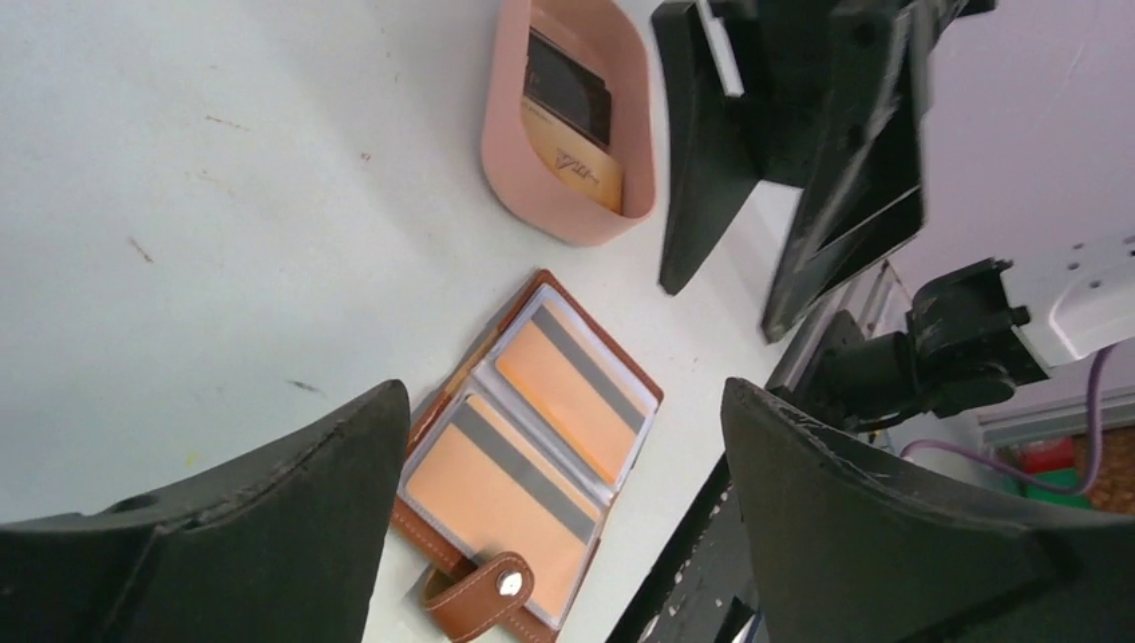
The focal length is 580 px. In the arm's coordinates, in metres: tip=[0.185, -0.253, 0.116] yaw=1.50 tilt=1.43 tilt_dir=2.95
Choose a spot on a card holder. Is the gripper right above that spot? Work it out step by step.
Card holder: pixel (514, 472)
Where the gripper would land: (388, 475)
Gap right in the image ≈ 0.052 m
Gap up in the image ≈ 0.008 m
Image right, in the arm's axes = (cos(yaw), sin(yaw)) = (cos(1.50), sin(1.50)) = (0.071, 0.997)
Image up, in the arm's axes = (-sin(yaw), cos(yaw)) = (-0.997, 0.071)
Move = gap right × image right + gap up × image up = 0.052 × (0.071, 0.997) + 0.008 × (-0.997, 0.071) = (-0.004, 0.052) m
Target = tip + move = (0.185, -0.253) + (-0.004, 0.052) = (0.181, -0.201) m
Distance to move = √((-0.004)² + 0.052²) = 0.052 m
Lined up (within 0.02 m)? 0.052 ≥ 0.02, so no
